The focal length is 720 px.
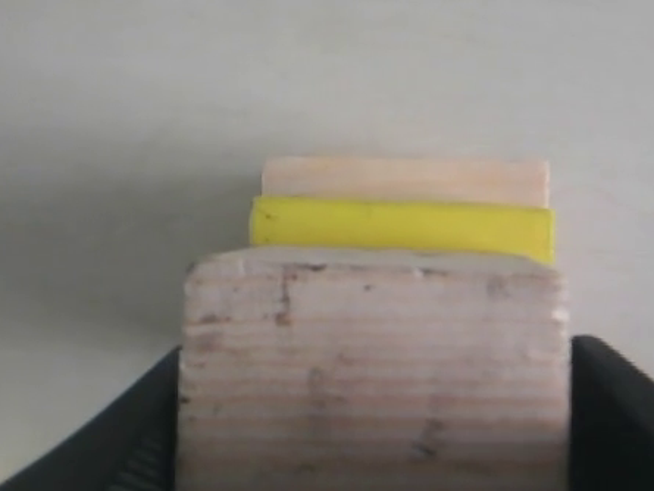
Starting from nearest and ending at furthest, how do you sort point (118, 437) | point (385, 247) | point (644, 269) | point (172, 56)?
1. point (118, 437)
2. point (385, 247)
3. point (644, 269)
4. point (172, 56)

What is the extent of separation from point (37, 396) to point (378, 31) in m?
0.201

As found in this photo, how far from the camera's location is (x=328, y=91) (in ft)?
0.933

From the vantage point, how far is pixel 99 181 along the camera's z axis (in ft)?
0.986

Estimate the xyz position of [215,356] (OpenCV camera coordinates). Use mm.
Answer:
(-14, 14, 94)

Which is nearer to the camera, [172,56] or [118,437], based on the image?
[118,437]

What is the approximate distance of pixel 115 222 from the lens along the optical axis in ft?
0.985

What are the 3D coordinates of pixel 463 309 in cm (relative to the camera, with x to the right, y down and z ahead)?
(1.7, 0.8, 9.0)

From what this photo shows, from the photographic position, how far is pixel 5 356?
31.0 centimetres

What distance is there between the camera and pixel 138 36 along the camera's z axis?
0.295 m

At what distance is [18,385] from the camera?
31.0cm

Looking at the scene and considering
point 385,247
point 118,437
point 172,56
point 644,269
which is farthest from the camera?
point 172,56

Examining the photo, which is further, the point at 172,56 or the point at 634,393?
the point at 172,56

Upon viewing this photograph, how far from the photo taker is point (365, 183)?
0.204 metres

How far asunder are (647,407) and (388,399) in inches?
1.34

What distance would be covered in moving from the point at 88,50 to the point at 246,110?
69 mm

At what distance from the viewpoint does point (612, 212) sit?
27.0 cm

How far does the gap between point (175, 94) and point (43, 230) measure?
0.253ft

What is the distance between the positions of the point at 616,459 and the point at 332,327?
3.9 centimetres

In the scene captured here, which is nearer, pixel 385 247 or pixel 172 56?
pixel 385 247

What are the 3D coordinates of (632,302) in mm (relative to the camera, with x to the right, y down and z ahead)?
(116, 22, 271)

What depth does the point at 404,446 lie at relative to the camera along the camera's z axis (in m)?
0.092

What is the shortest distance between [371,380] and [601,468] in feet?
0.109
